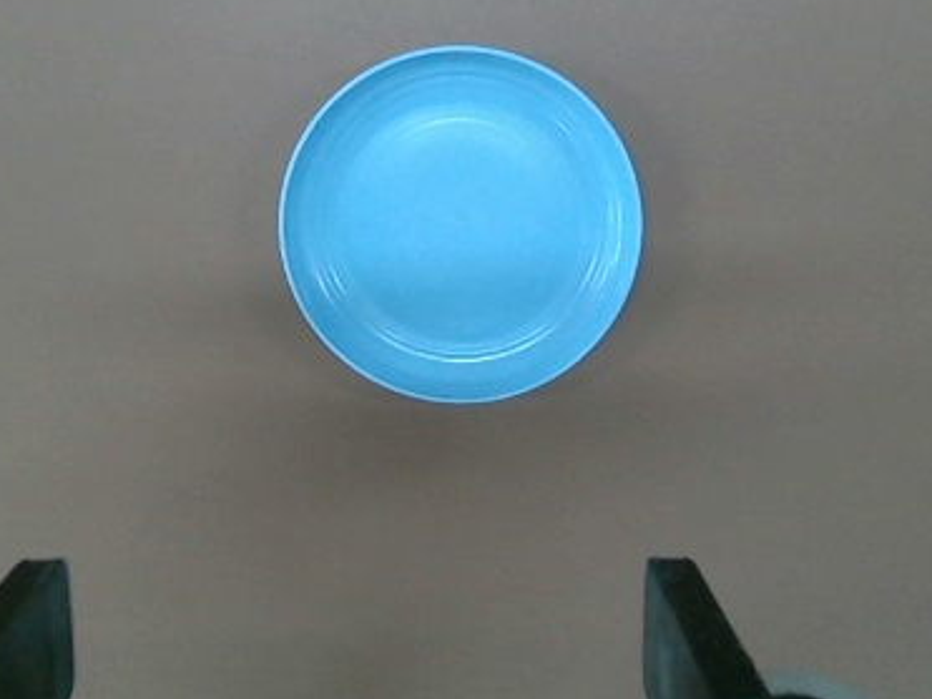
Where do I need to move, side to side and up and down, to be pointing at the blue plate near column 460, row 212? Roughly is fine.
Right 3 cm, up 3 cm.
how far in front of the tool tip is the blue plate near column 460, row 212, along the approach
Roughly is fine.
Approximately 39 cm.
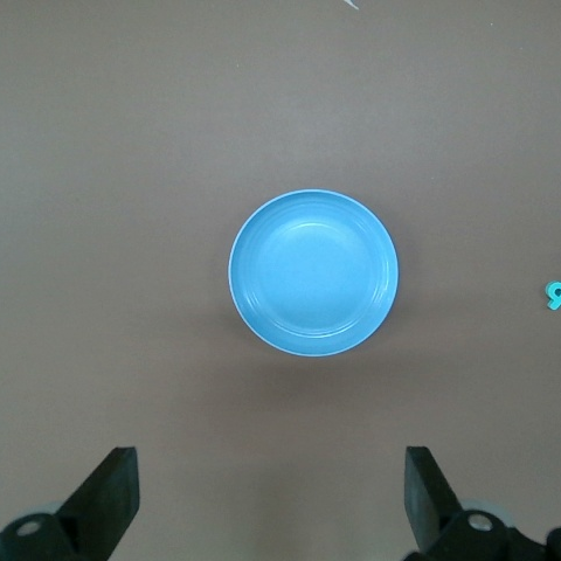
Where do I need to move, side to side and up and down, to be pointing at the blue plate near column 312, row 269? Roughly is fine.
Right 2 cm, up 5 cm.
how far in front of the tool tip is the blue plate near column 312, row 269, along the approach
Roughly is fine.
Approximately 39 cm.
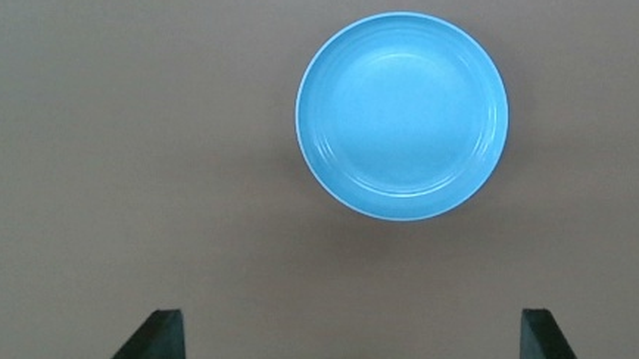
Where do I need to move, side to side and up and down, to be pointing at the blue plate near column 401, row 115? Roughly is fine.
Right 2 cm, up 2 cm.
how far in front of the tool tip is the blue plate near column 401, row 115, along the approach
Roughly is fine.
Approximately 39 cm.
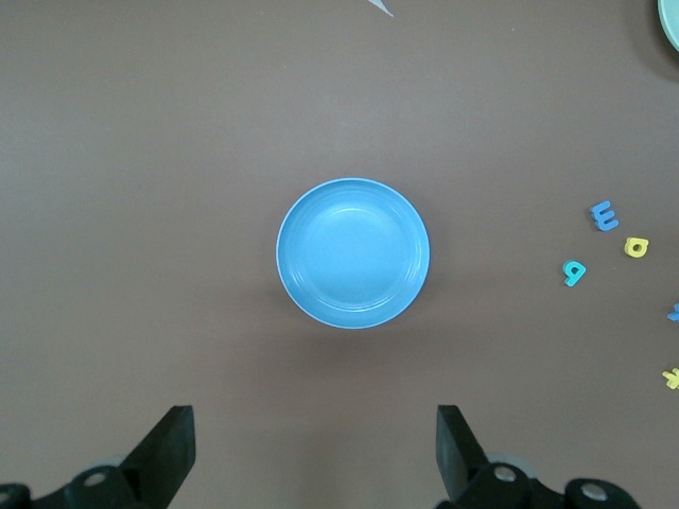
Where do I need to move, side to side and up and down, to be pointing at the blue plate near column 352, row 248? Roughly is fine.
Right 2 cm, up 4 cm.
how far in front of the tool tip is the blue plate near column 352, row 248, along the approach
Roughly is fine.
Approximately 39 cm.
